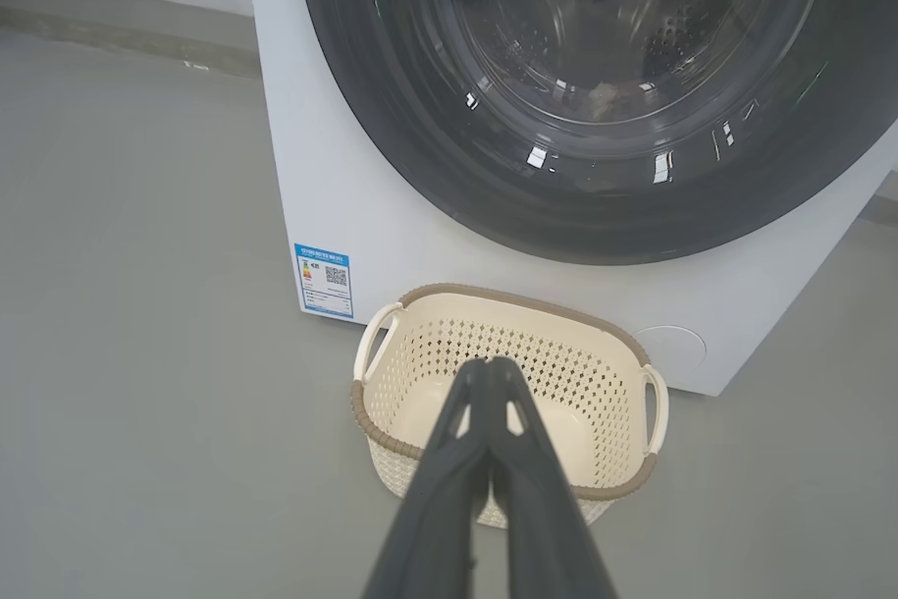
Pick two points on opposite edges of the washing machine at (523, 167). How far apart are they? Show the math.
Actual span ≈ 56.5 cm
Edge pixels: (277, 167), (890, 167)
Apparent span = 890 - 277 = 613 px
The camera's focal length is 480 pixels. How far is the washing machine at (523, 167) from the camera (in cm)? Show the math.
Distance = focal length × actual span / apparent span = 480 × 56.5 / 613 = 44.2 cm
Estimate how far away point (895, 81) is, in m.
0.33
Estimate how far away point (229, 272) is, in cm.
66.0
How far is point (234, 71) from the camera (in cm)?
104.4
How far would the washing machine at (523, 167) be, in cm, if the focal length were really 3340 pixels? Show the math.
Distance = focal length × actual span / apparent span = 3340 × 56.5 / 613 = 307.8 cm
